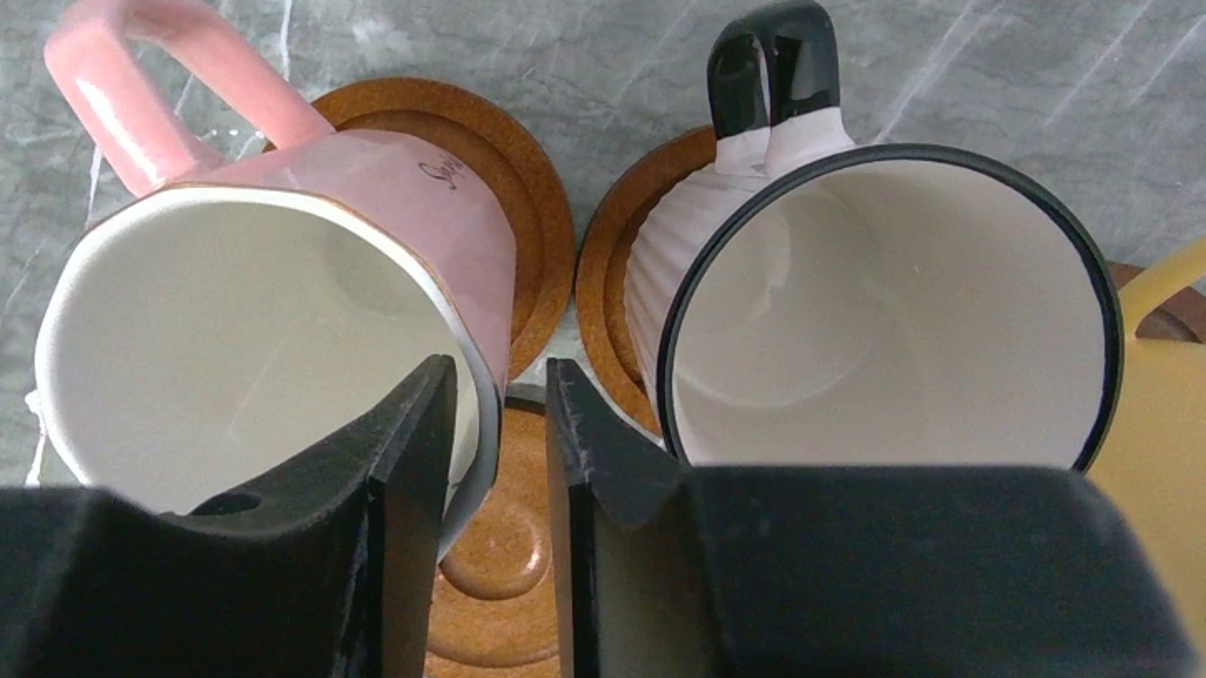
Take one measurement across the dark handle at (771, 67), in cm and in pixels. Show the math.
True size ≈ 2.2 cm
Opposite edges: (757, 8), (783, 118)
Size in pixels = √((783 - 757)² + (118 - 8)²) = 113 px
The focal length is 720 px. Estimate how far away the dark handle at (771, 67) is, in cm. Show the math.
Depth = focal length × true size / size in pixels = 720 × 2.2 / 113 = 14.0 cm
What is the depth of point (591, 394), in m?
0.12
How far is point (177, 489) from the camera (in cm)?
14.1
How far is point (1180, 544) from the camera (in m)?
0.15
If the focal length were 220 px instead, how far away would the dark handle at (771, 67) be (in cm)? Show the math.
Depth = focal length × true size / size in pixels = 220 × 2.2 / 113 = 4.3 cm
